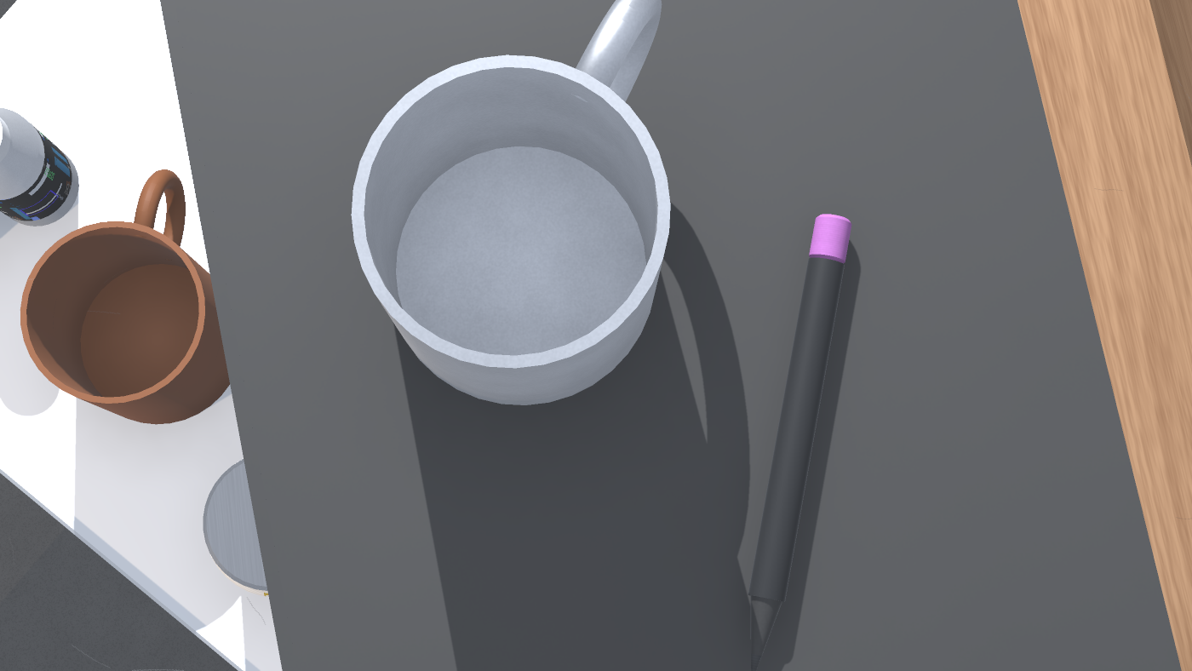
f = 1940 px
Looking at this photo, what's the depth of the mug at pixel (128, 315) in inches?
40.6
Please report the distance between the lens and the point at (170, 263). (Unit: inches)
40.6
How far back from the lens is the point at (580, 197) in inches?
21.4
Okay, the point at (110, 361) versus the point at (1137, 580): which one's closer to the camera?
point at (1137, 580)
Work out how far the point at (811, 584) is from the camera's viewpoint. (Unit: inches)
21.0
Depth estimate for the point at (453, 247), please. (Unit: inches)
21.3
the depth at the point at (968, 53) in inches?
21.9
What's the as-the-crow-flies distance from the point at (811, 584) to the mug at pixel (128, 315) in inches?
23.3
